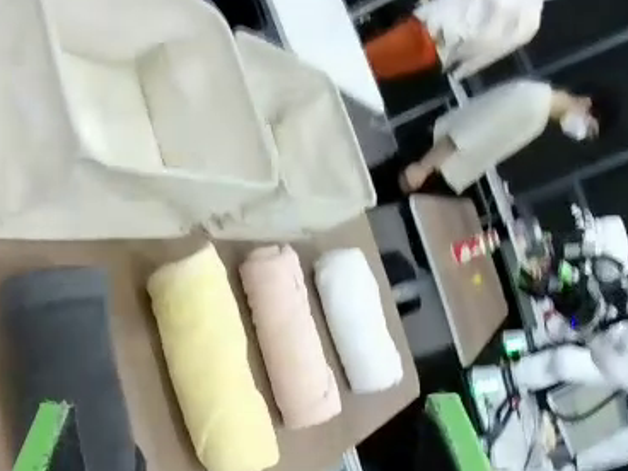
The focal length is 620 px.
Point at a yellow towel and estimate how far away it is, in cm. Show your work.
Pixel: (210, 362)
Edges: (169, 378), (247, 354)
Span in the image = sqrt((247 - 169)^2 + (378 - 354)^2) = 82 px
Physical span: about 7.7 cm
Depth = focal length * physical span / span in the image = 620 * 7.7 / 82 = 58.2 cm
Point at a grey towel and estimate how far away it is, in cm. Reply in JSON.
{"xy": [74, 388], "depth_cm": 40.1}
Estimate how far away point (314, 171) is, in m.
0.943
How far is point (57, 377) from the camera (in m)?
0.400
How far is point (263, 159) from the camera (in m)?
0.637
